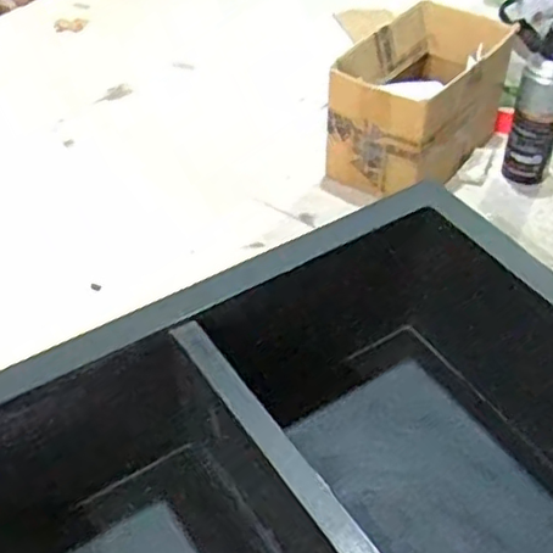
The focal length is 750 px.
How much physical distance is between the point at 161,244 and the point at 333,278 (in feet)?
0.777

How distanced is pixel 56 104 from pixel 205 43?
291mm

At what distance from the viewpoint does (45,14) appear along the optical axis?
123.5cm

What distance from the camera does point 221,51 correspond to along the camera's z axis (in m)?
1.237

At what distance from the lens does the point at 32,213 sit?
934mm

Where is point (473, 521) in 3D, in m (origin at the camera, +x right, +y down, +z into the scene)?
(0.171, 0.212, 0.633)

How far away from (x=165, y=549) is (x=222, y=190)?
0.473 m

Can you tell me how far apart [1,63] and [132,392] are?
0.719 m

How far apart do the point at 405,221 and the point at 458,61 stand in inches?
15.35

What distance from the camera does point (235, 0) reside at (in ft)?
4.306

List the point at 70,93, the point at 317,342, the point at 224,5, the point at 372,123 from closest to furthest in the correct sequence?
1. the point at 317,342
2. the point at 372,123
3. the point at 70,93
4. the point at 224,5

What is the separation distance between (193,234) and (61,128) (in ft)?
0.931

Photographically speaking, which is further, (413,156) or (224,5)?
(224,5)

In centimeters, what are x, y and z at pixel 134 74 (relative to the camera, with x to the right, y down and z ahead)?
(-21.4, -30.7, 118.9)

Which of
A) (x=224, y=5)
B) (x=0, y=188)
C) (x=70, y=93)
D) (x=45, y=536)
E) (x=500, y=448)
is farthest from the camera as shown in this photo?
(x=224, y=5)

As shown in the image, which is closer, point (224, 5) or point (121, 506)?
point (121, 506)

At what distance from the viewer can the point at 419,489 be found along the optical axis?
2.164 feet

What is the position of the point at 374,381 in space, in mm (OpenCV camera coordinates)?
(97, 103, 731)

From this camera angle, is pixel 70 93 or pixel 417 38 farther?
pixel 70 93

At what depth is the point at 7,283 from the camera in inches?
33.91

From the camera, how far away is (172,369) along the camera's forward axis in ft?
2.076

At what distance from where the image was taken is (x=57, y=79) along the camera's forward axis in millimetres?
1147

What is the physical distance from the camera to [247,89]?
3.758 feet
